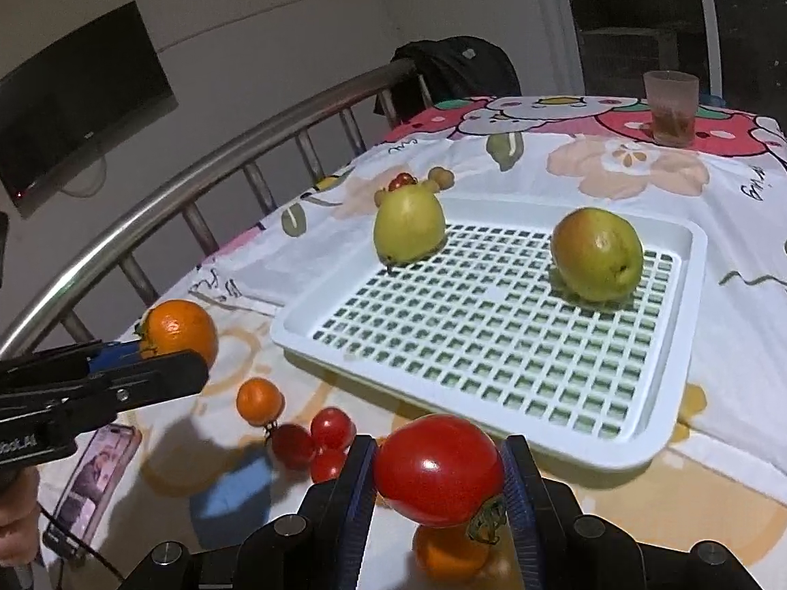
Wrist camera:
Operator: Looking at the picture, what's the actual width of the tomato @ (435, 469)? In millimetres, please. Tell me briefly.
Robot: 31 mm
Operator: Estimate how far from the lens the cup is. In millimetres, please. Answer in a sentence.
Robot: Its depth is about 451 mm.
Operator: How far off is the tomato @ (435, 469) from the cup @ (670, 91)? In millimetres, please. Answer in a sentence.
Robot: My estimate is 620 mm.
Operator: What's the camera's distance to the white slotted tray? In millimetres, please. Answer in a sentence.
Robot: I'd estimate 316 mm.
